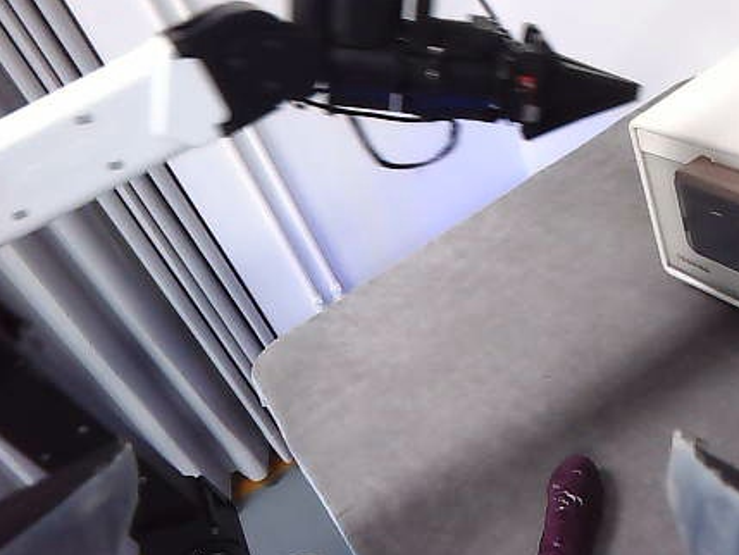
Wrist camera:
camera to the eggplant at <562, 552> distance pls
Answer in millimeters. Tell me briefly.
Roughly 105 millimeters from the viewpoint.

Hey, which is nearer the camera, the point at <371, 438> or the point at <484, 286>? Tell me briefly.
The point at <371, 438>, by the look of it.

Determine whether the point at <729, 283> is located at a distance greater than 1000 millimeters from the camera.
no

What is the depth value of the point at <4, 66>? Answer in millimeters. Answer in a sentence.
That's 1339 millimeters.

Distance of the eggplant at <562, 552> relative to the point at <657, 262>? Answer in millimeters. Tell me briefly.
Estimated: 780 millimeters.

